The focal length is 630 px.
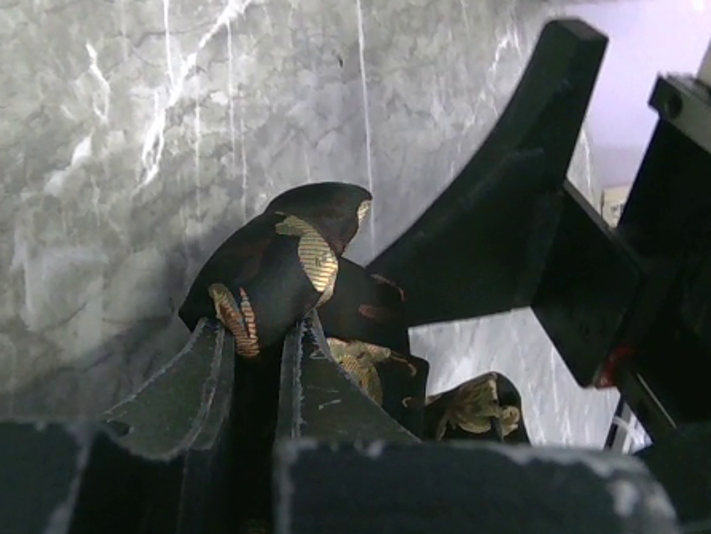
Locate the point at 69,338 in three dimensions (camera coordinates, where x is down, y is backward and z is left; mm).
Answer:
(16, -136, 65)

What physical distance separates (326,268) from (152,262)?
0.053m

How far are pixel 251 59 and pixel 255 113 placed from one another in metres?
0.018

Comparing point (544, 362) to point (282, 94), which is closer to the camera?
point (282, 94)

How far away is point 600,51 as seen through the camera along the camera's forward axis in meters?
0.176

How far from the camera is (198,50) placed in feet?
0.587

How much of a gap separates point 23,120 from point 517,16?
15.85 inches

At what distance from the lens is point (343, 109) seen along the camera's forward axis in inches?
9.55

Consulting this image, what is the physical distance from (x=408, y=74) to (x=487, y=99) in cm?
10.0

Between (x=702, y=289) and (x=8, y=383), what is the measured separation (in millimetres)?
155

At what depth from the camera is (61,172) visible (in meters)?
0.137

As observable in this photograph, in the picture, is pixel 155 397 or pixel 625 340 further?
pixel 625 340

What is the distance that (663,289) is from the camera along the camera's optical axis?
0.183m

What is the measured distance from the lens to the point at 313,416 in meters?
0.082

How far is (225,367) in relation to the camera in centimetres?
10.0

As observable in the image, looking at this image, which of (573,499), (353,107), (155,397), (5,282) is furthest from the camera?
(353,107)

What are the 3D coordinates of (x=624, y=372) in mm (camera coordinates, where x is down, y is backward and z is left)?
(32, -197, -81)

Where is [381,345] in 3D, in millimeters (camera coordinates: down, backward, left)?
(22, -180, -7)

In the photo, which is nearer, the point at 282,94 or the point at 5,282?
the point at 5,282

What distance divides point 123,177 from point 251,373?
0.079m

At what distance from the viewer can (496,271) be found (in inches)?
8.55

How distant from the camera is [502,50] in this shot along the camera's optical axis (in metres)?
0.416

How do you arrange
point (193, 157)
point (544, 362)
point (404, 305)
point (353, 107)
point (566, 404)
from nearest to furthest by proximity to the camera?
point (193, 157) < point (404, 305) < point (353, 107) < point (544, 362) < point (566, 404)
